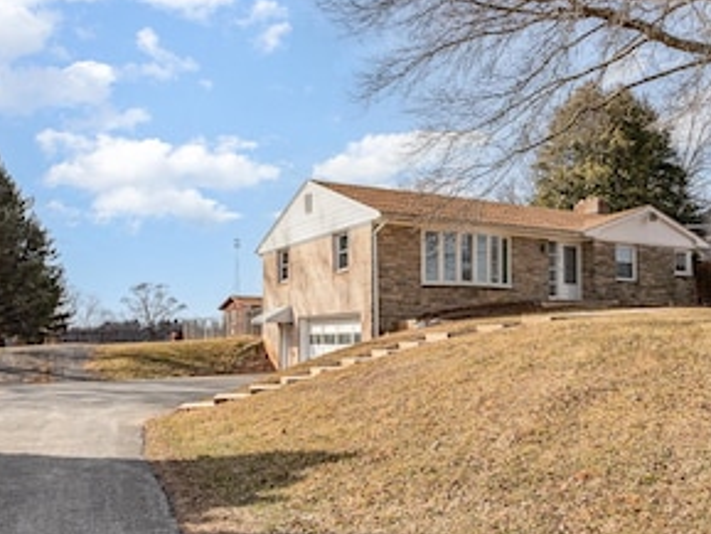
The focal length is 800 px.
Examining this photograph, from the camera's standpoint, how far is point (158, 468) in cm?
1040

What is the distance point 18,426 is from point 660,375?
36.9 feet

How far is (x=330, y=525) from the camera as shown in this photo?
6.80 metres

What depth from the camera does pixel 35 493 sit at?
29.3 ft

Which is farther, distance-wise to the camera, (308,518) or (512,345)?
(512,345)

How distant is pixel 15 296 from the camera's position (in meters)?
38.0

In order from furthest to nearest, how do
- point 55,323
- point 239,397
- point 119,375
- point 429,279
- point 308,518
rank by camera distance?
point 55,323
point 119,375
point 429,279
point 239,397
point 308,518

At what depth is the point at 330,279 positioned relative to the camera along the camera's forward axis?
23380 mm

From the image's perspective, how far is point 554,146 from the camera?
40.8ft

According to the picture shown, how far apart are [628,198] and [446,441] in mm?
28993

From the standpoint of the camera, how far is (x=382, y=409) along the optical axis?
10769 mm

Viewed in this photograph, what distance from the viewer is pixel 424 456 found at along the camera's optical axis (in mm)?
8264

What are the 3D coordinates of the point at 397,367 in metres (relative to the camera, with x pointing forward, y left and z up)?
(13.47, -0.74, -1.73)

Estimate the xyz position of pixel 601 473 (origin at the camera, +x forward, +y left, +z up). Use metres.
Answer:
(6.48, -2.10, -1.76)

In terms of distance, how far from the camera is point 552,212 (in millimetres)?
26014

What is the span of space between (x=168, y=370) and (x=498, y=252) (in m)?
14.0

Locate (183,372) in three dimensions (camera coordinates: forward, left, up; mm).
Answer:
(30594, 6316, -4042)

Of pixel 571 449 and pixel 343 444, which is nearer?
pixel 571 449

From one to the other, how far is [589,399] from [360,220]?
13631mm

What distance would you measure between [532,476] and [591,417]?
1.38 meters

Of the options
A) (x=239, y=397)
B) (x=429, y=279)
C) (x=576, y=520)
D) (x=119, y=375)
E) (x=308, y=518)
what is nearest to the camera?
(x=576, y=520)

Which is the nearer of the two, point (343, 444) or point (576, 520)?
point (576, 520)

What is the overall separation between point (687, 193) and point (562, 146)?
26.4 m
